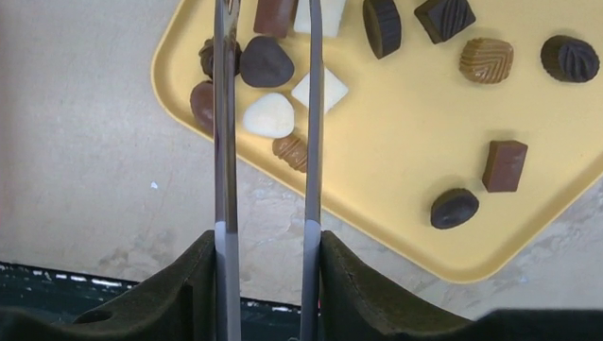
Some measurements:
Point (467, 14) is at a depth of 256 millimeters.
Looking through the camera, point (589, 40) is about 281 millimeters away.
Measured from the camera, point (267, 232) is 332 millimeters away.
